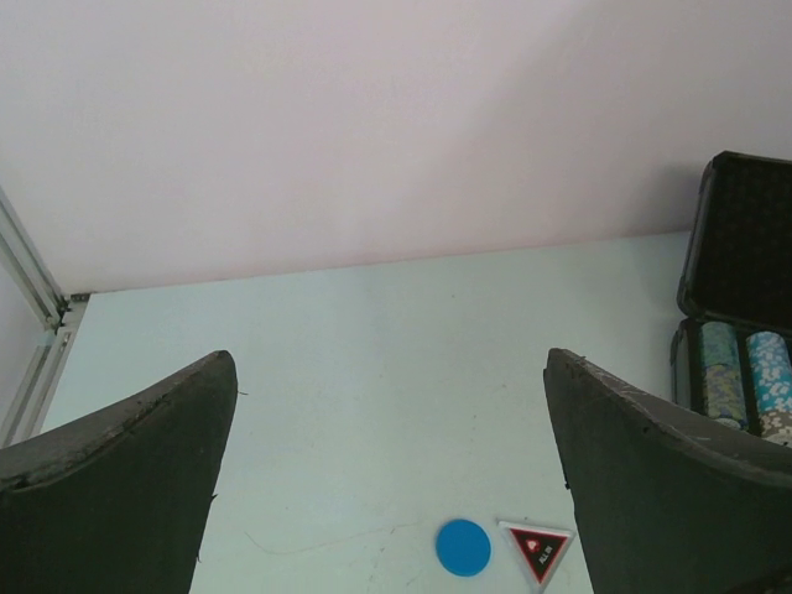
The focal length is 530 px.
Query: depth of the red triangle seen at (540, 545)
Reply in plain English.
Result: Looks like 0.486m.
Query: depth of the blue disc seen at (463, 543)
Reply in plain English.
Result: Looks like 0.488m.
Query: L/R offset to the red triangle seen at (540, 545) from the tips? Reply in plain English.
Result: From here, 0.135m right.
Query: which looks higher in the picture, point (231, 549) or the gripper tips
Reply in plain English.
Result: In the picture, the gripper tips appear higher than point (231, 549).
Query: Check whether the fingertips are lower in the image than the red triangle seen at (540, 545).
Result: No.
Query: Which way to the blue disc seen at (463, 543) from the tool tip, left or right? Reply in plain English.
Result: It's right for the blue disc seen at (463, 543).
